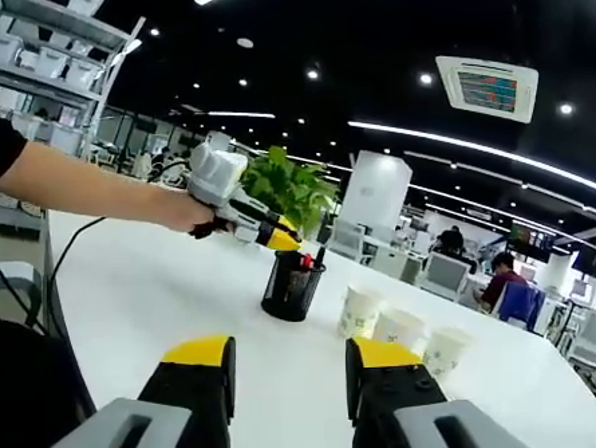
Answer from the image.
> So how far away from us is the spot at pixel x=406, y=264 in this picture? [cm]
327.1 centimetres
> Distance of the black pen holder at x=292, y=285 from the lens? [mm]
439 millimetres
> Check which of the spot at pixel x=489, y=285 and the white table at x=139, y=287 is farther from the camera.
The spot at pixel x=489, y=285
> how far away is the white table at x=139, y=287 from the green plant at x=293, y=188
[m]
0.571 metres
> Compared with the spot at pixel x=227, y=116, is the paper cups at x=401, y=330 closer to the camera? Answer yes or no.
Yes
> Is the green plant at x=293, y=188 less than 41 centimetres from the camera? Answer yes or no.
No
